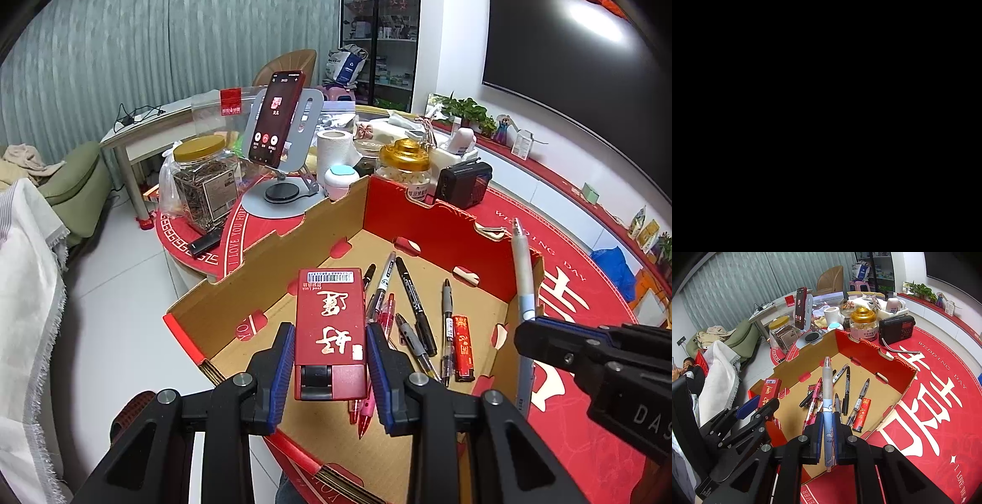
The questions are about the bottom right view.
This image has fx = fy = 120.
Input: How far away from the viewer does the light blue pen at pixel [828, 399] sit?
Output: 0.121 meters
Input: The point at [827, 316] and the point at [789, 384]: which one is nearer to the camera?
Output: the point at [789, 384]
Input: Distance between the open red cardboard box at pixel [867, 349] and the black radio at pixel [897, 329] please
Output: 0.173 meters
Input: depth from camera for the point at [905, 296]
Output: 1.103 meters
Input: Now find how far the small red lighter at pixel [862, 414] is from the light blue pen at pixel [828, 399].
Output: 0.141 meters
